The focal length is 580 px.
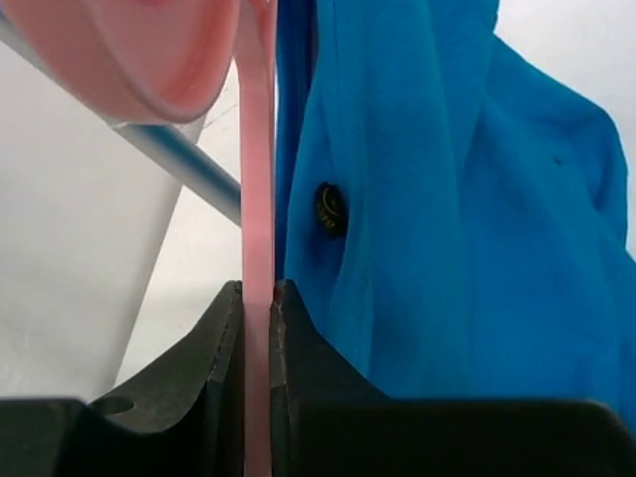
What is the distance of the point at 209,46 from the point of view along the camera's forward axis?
0.083m

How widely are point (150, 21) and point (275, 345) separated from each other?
58 mm

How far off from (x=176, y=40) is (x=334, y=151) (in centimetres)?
8.5

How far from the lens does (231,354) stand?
0.095 meters

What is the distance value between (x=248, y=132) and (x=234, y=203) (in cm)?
24.8

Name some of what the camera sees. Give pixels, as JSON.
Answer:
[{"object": "shirt", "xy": [456, 244]}]

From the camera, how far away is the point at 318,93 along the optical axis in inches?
5.91

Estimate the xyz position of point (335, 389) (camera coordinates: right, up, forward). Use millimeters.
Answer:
(2, -20, 80)

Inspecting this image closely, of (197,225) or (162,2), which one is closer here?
(162,2)

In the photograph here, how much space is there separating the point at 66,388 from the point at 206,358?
0.498 meters

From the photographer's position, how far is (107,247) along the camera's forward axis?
55.8 cm

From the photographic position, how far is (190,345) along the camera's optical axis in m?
0.098

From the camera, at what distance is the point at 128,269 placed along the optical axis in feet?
1.906

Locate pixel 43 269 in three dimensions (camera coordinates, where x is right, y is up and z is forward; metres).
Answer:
(-0.243, -0.027, 0.499)

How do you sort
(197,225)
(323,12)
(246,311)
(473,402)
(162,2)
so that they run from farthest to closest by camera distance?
1. (197,225)
2. (323,12)
3. (246,311)
4. (162,2)
5. (473,402)

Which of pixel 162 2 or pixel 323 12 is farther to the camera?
pixel 323 12

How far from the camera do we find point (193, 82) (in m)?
0.077

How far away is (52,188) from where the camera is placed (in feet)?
1.651
